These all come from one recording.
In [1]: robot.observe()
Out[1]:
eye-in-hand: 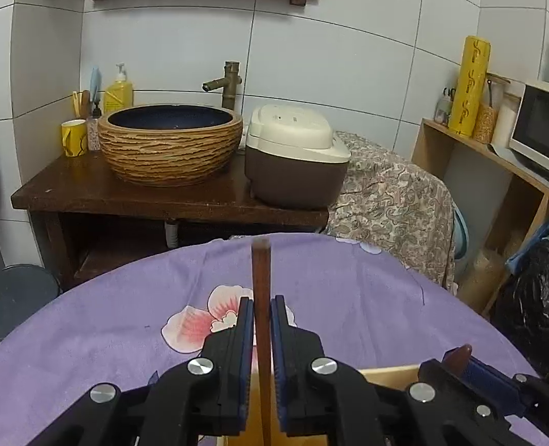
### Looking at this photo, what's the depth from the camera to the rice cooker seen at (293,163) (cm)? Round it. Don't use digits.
Sixty-two centimetres

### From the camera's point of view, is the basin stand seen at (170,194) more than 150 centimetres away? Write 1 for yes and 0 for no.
0

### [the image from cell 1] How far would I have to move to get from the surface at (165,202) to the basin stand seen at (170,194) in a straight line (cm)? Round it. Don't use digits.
Three centimetres

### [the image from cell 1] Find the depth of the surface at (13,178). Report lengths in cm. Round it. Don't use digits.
Sixty-two centimetres

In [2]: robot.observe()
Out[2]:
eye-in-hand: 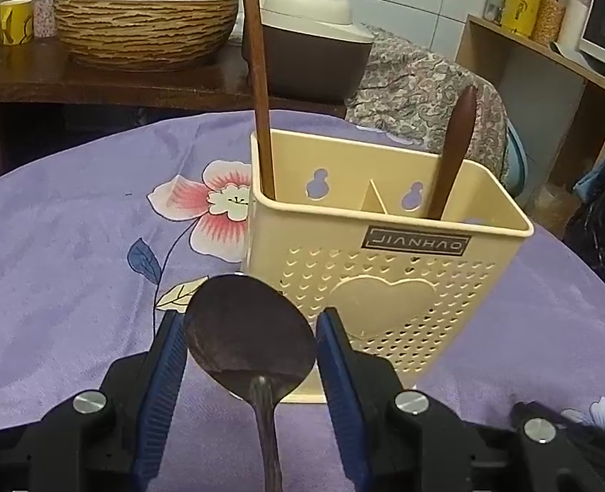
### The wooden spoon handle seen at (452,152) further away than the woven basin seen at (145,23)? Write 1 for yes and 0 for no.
0

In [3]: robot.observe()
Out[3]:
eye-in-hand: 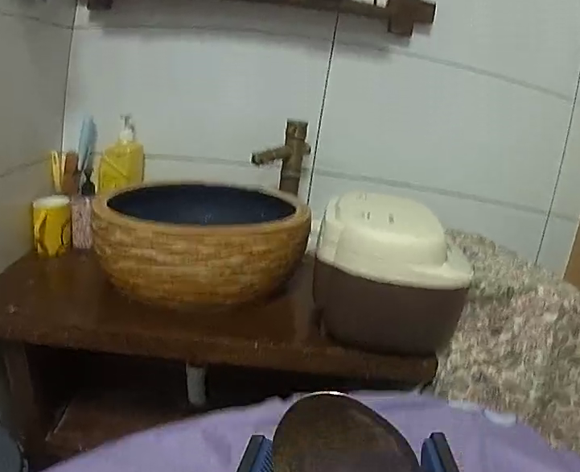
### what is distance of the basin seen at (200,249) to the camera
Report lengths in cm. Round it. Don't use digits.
Sixty-nine centimetres

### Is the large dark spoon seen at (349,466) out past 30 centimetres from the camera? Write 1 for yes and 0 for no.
0

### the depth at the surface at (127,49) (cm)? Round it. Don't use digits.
One hundred two centimetres

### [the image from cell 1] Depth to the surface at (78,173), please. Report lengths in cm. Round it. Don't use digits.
Seventy-three centimetres

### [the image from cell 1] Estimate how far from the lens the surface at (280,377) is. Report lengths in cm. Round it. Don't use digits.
Eight centimetres

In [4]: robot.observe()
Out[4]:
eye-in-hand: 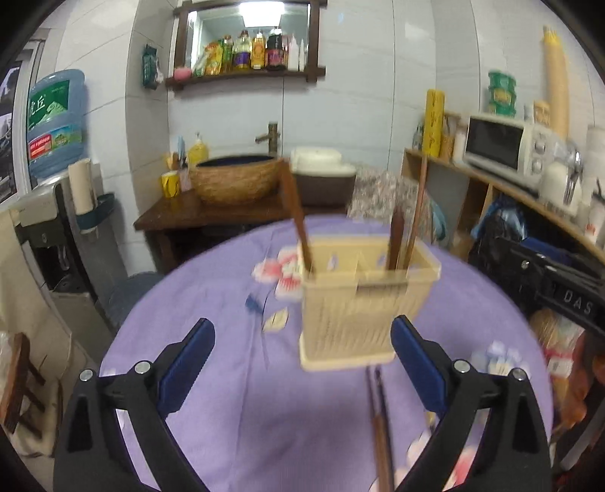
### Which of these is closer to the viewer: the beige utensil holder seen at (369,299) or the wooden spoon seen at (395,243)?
The beige utensil holder

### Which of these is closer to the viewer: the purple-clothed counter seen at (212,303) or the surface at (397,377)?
The surface at (397,377)

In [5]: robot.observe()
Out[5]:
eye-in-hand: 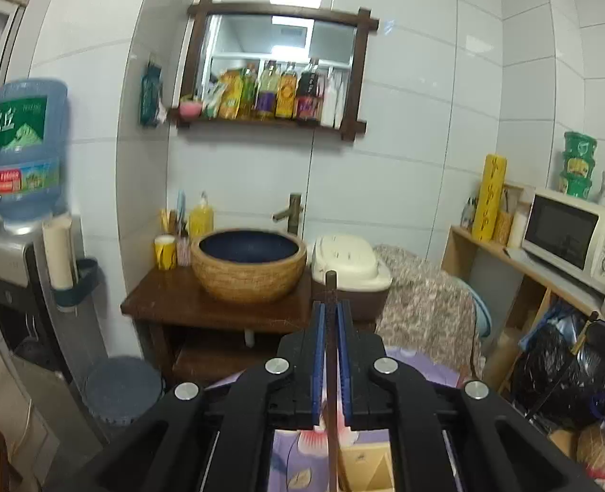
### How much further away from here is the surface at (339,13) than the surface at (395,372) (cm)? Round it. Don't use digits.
Eighty centimetres

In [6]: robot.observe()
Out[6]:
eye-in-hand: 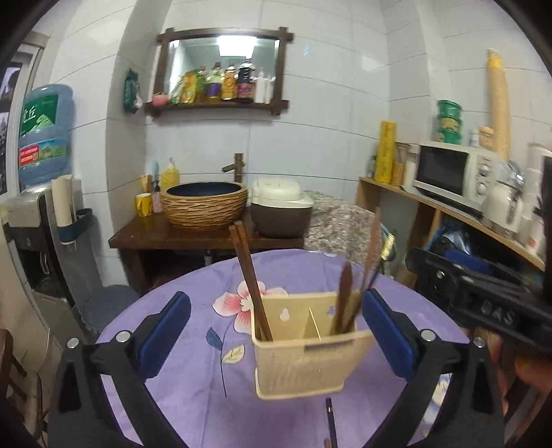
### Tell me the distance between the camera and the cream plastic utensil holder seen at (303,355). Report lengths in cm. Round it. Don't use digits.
Nineteen centimetres

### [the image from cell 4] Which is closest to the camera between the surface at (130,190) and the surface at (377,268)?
The surface at (377,268)

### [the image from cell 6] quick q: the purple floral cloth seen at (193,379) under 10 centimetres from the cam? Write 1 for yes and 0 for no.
0

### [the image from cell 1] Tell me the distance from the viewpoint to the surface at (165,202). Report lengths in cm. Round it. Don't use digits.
Sixty-five centimetres

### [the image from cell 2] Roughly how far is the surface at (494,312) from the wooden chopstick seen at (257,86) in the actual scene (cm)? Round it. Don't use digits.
Thirty-one centimetres

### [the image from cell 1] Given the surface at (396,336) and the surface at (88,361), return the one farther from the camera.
The surface at (396,336)

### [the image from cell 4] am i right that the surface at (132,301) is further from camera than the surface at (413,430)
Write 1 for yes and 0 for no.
1

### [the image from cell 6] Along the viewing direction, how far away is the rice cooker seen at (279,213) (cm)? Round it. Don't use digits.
Seventy-one centimetres

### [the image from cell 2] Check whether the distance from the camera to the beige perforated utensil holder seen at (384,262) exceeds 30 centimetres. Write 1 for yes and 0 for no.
0

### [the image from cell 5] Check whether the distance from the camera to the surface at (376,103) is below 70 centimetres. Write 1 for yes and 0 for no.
0

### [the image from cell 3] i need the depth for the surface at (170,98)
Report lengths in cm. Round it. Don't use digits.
One hundred five centimetres

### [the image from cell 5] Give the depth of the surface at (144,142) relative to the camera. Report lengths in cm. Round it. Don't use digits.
Eighty-five centimetres

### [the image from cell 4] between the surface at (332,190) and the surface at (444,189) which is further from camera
The surface at (444,189)

